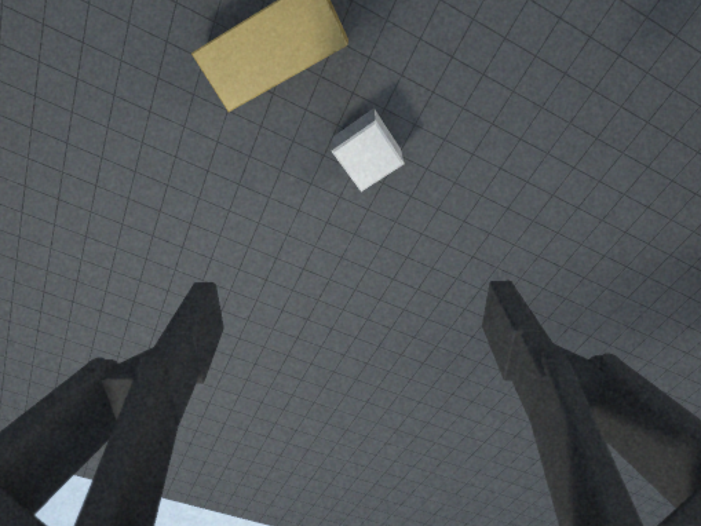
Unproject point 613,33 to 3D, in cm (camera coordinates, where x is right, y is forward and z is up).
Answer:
(14.5, 25.7, 12.6)

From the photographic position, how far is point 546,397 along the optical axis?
12.8cm

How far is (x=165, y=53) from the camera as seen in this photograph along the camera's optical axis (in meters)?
0.26

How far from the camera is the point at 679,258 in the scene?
331mm

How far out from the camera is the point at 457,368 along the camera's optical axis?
1.275 feet

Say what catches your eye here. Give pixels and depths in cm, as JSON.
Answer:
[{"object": "block", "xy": [273, 44], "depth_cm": 23.7}, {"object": "cube", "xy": [367, 150], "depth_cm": 26.2}]

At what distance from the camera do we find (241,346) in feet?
1.24

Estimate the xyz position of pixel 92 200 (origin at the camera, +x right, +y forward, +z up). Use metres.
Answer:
(-0.171, 0.312, 0.041)

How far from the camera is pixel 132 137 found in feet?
0.95

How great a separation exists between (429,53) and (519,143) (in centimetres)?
8.0

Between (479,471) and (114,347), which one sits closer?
(114,347)

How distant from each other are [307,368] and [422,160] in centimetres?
19.8

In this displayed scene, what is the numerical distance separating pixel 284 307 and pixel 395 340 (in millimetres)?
93

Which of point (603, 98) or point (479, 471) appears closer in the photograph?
point (603, 98)

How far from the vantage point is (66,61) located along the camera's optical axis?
26.7cm

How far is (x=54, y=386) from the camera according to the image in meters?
0.40

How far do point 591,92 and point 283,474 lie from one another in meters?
0.42

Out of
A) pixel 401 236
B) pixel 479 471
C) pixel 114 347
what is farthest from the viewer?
pixel 479 471
